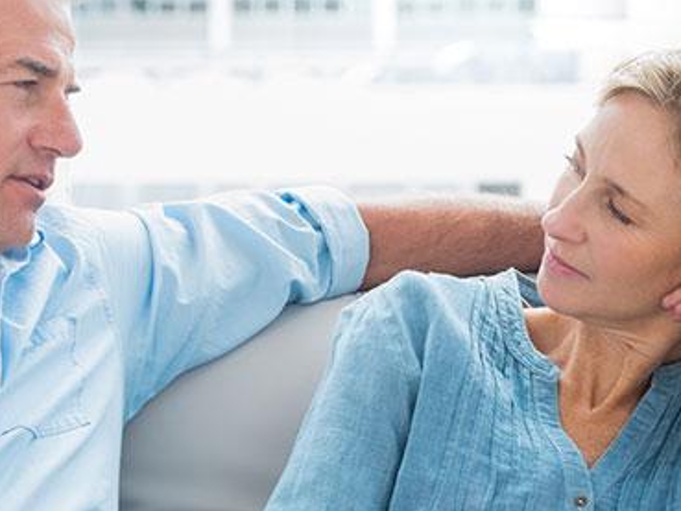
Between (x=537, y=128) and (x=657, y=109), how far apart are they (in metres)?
1.29

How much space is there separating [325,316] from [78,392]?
320 millimetres

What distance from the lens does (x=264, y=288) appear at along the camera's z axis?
6.39ft

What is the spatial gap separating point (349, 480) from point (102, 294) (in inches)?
15.1

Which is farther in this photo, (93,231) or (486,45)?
(486,45)

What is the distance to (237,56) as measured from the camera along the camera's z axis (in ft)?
9.67

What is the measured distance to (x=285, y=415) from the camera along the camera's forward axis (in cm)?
190

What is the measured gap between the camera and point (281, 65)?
2951mm

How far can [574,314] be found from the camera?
1668 millimetres

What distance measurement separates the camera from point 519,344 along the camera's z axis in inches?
68.9

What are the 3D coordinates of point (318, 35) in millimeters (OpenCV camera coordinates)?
(-38, -378, 2945)

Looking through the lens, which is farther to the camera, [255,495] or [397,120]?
[397,120]

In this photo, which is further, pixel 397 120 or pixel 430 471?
pixel 397 120

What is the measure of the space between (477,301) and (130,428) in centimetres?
43

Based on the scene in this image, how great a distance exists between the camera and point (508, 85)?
2936 mm

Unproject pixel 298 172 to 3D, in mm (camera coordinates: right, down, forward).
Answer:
(-74, -144, 2961)

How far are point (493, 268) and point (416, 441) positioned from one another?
351mm

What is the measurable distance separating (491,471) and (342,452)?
152 millimetres

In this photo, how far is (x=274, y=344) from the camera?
1.94 m

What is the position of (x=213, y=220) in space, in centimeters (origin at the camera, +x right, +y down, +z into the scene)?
(-15, -4, 196)

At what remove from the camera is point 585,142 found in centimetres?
169
